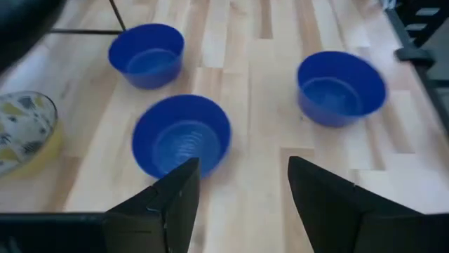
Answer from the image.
If the gripper is at the image centre, which way, left or right, must it move in the image to get away from the yellow patterned bowl located at (30, 124)?

right

When the yellow patterned bowl located at (30, 124) is dragged toward the photo's centre, which side of it trails, right or left?

left

